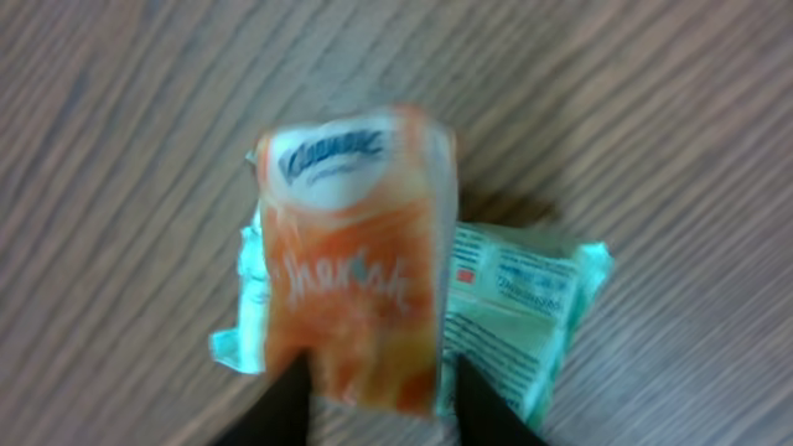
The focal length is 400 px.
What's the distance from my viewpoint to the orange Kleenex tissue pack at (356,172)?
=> Roughly 9.1 cm from the viewpoint.
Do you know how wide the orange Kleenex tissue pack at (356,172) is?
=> It measures about 4.5 cm.
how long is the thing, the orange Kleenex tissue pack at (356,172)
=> close to 6.8 cm
